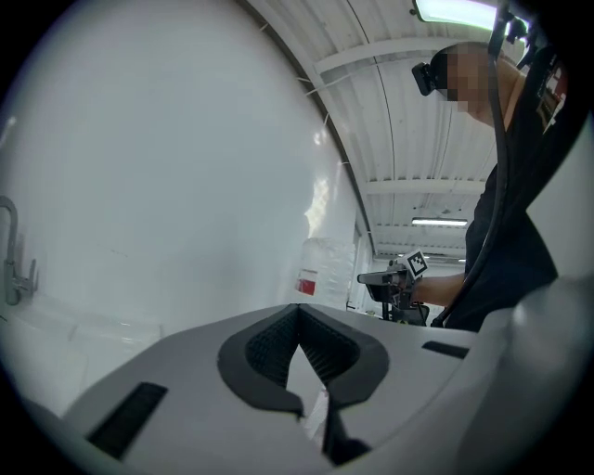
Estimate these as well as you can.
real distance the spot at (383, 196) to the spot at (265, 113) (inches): 102.1
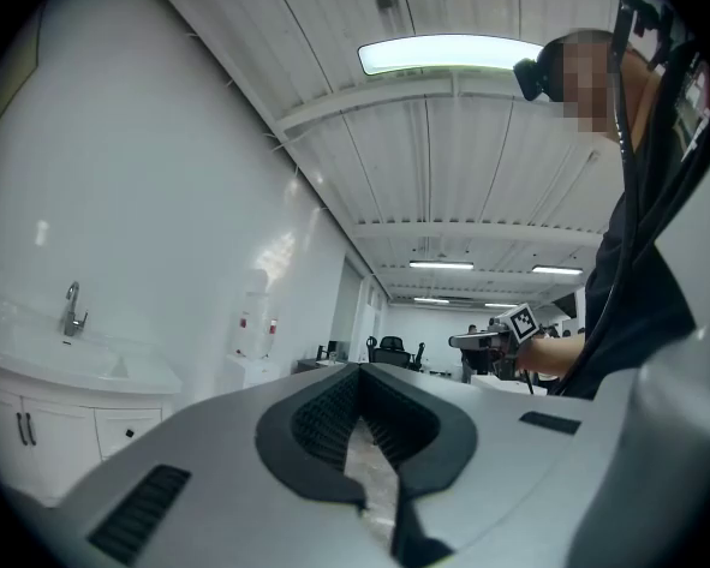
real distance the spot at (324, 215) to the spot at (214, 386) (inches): 92.7
